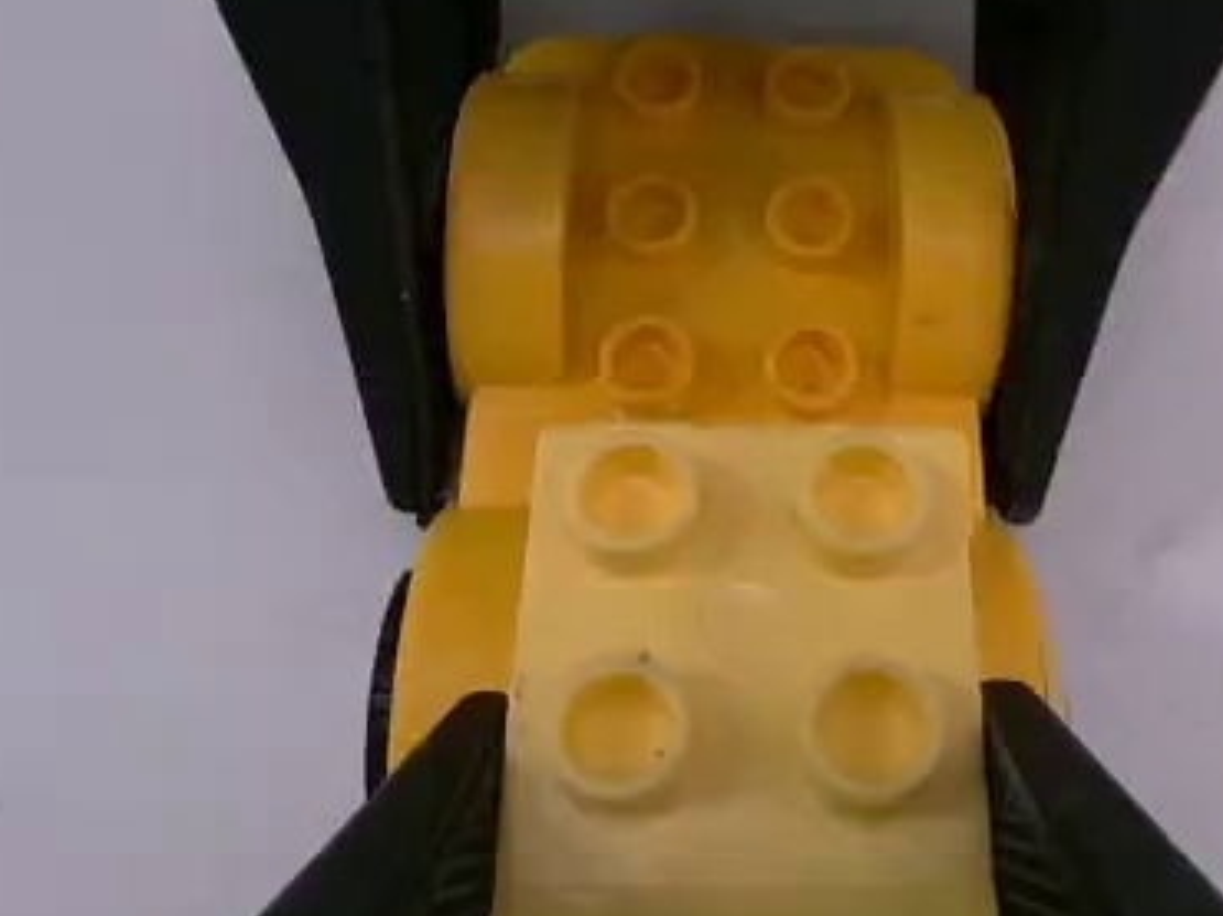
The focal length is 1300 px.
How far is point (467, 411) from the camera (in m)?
0.131
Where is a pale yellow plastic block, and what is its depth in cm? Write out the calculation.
Location: (738, 874)
Endpoints: (510, 744), (976, 744)
Size in the image = 976 − 510 = 466 px
Real size ≈ 3.1 cm
Distance from the camera = focal length × real size / size in the image = 1300 × 3.1 / 466 = 8.6 cm
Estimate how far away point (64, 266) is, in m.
0.154
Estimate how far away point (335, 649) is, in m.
0.138
